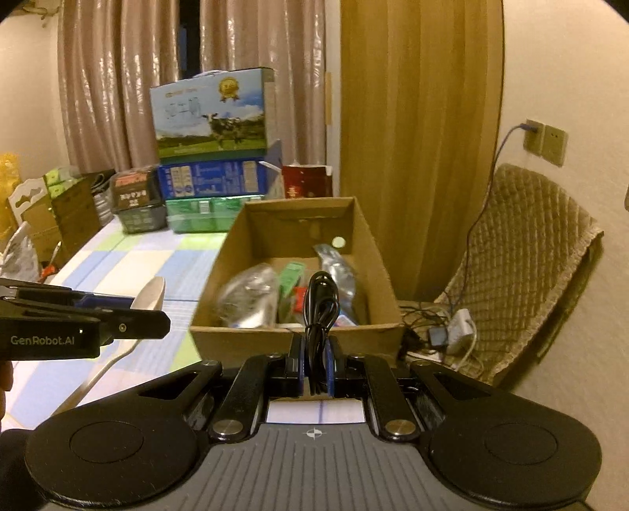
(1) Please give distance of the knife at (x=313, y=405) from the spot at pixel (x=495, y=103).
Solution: I don't see a knife.
(2) Where in the image can you see a green packet?
Solution: (x=291, y=275)
(3) Locate an open brown cardboard box with one point.
Solution: (x=220, y=271)
(4) Locate a wall socket and estimate the distance from the camera (m).
Solution: (x=548, y=140), 0.496 metres
